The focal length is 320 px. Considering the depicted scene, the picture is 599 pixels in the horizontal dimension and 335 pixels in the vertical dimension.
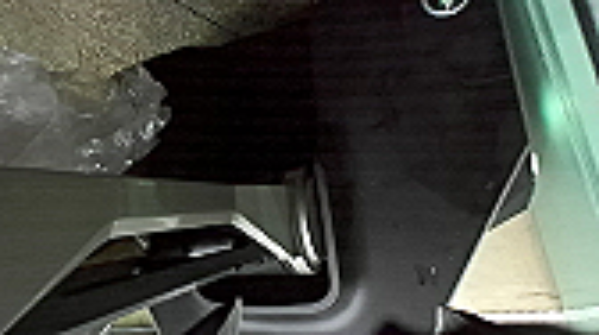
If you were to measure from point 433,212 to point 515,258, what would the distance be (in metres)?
0.334

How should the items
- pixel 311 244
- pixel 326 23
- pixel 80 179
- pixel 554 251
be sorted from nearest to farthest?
1. pixel 80 179
2. pixel 311 244
3. pixel 326 23
4. pixel 554 251

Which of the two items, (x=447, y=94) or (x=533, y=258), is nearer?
(x=447, y=94)

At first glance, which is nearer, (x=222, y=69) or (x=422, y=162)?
(x=422, y=162)

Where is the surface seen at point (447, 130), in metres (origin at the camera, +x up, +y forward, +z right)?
(0.043, 0.372, 0.172)

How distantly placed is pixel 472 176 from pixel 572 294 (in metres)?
0.391

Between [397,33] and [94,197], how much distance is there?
37.1 centimetres

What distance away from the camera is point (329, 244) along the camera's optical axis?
384 millimetres

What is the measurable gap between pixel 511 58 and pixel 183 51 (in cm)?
46.4

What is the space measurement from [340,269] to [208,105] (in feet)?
1.003

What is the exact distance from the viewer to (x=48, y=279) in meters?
0.133

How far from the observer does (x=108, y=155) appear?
316 millimetres

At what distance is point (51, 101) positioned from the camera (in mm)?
267

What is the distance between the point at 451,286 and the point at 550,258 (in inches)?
13.18

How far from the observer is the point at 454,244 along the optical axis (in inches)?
14.19

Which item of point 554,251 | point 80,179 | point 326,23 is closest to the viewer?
point 80,179

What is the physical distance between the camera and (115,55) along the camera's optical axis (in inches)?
33.60

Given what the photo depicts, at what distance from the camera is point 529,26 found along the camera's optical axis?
16.19 inches

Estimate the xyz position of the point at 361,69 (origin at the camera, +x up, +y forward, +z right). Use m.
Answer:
(0.124, 0.407, 0.080)

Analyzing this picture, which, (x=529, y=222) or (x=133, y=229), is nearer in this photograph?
(x=133, y=229)

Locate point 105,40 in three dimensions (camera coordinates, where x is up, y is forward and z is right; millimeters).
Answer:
(352, 889, -536)

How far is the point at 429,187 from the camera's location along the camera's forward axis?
0.373 m

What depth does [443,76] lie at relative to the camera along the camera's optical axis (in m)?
0.377
